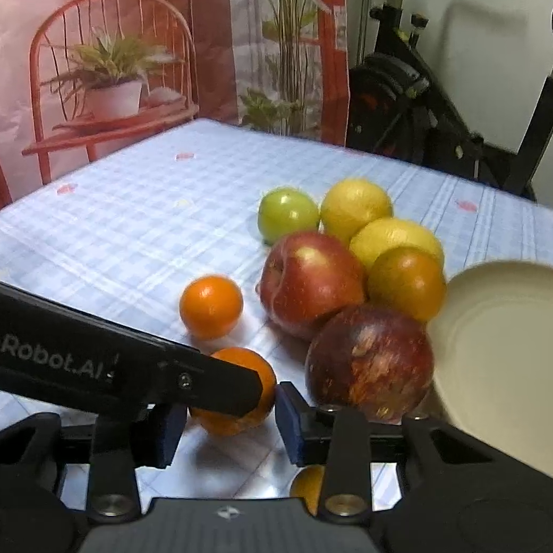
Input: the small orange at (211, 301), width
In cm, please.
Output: about 3.5cm
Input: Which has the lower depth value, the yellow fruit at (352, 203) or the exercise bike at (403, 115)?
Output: the yellow fruit
